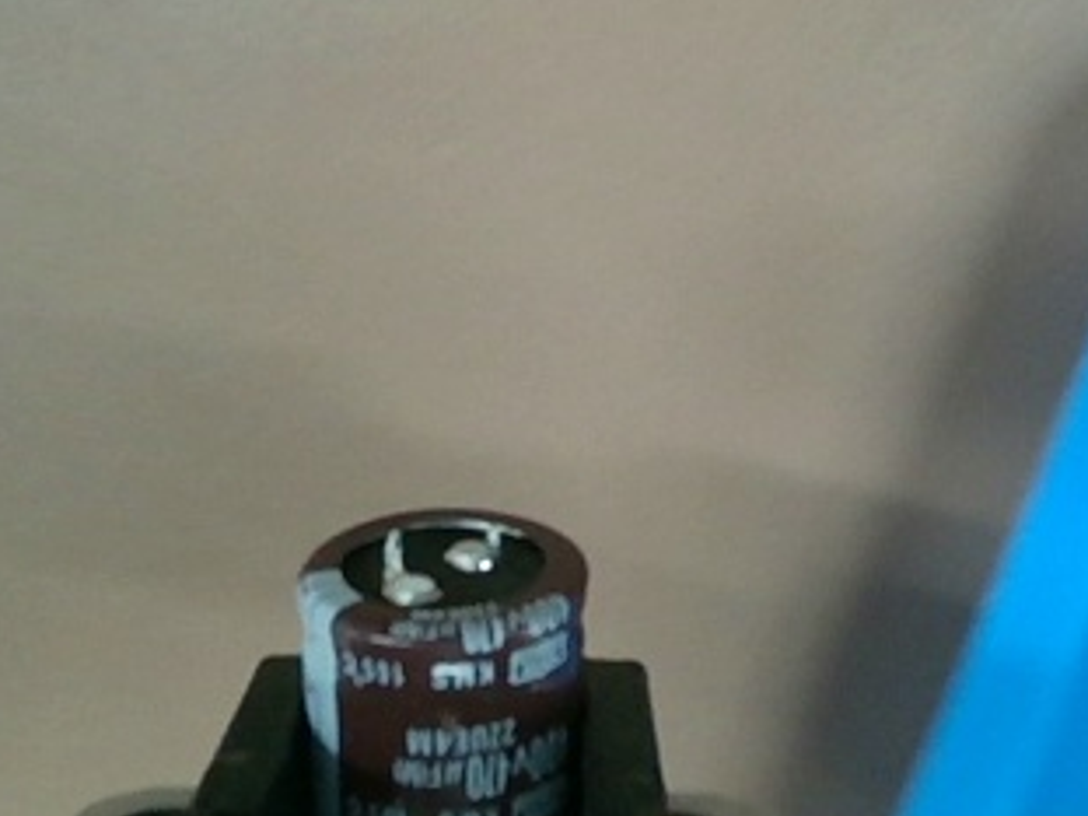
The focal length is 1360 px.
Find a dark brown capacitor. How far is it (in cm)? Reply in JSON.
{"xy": [442, 681], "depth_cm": 12.8}
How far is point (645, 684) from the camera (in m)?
0.155
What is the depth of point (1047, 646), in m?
0.197
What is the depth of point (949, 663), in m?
0.233
